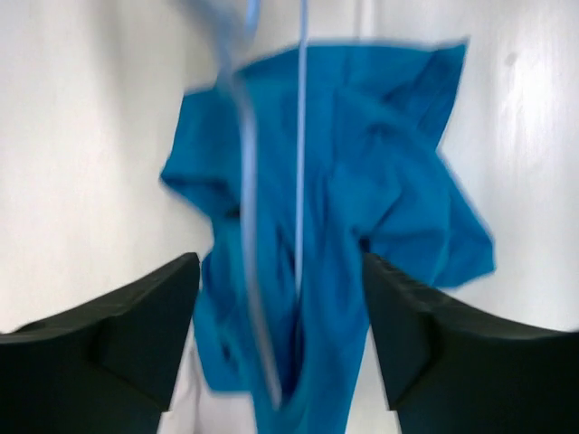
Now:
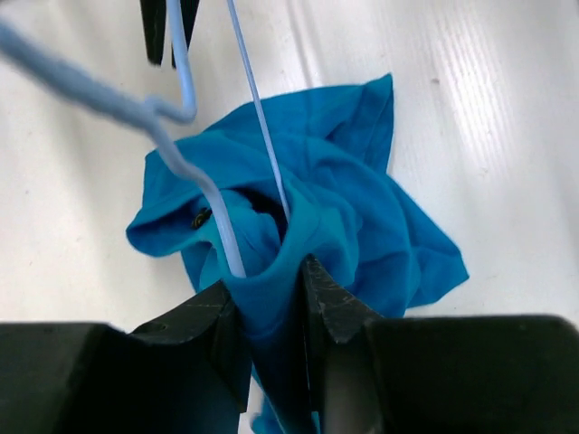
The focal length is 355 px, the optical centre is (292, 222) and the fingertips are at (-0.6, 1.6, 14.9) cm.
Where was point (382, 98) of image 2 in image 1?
[451, 67]
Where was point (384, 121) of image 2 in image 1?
[447, 92]
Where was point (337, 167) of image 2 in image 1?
[388, 134]
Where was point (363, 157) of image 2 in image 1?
[416, 125]
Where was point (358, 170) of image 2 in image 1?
[410, 142]
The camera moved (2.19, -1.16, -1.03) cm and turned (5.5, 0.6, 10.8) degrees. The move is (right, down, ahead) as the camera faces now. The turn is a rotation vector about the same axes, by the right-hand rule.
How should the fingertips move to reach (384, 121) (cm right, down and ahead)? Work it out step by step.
Same point in image 1: (447, 92)
Lens distortion: small
Without the rotation = (447, 92) rotated by (-5.5, -0.6, -10.8) degrees = (415, 105)
Disparity in x = 415 - 384 = 31 px
Pixels from centre = 415 - 292 = 123 px
Depth = (focal length * move right - pixels from centre * move ahead) / disparity = (355 * 2.19 - 123 * (-1.03)) / 31 = (777.45 - (-126.69)) / 31 = 904.14 / 31 = 29.2 cm
Right of the camera = (x - centre x) * depth / focal length = (384 - 292) * 29.2 / 355 = 7.6 cm
Down from the camera = (y - centre y) * depth / focal length = (121 - 222) * 29.2 / 355 = -8.3 cm
From the fingertips = (right, down, depth) - fingertips = (7.6, -8.3, 29.2) - (-0.6, 1.6, 14.9) = (8.2, -9.9, 14.3) cm
Would the fingertips close on that exact spot? no
